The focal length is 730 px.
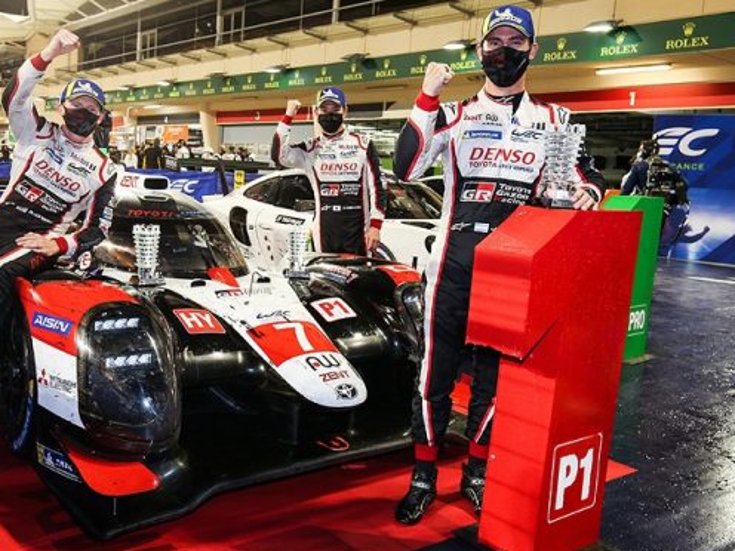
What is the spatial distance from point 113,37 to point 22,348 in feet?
112

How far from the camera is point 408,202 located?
687cm

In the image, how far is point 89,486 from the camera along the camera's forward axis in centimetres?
213

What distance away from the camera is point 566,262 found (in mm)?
2160

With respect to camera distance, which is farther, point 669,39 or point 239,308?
point 669,39

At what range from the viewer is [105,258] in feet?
11.2

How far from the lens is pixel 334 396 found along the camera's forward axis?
2650 mm

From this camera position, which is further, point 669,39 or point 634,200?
point 669,39

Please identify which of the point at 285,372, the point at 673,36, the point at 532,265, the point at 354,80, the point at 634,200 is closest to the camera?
the point at 532,265

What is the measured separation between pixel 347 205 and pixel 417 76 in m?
12.3

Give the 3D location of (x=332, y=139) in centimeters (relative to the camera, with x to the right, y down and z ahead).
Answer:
(-24, -92, 497)

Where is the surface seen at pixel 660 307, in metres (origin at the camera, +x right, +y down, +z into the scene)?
(2.93, 0.32, 7.57)

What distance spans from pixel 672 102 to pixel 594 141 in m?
3.10

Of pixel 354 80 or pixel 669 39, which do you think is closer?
pixel 669 39

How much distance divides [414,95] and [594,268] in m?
16.9

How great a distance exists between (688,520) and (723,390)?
2121 mm

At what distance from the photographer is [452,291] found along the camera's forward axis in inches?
106

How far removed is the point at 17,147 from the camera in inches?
125

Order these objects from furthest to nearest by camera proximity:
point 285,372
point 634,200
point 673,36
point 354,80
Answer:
point 354,80, point 673,36, point 634,200, point 285,372

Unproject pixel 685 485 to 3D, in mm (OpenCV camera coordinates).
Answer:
(1314, 871, 3127)

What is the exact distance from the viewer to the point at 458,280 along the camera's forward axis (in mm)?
2680

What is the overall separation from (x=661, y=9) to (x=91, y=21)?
2612 cm

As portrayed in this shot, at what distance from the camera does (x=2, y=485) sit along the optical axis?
2557 millimetres
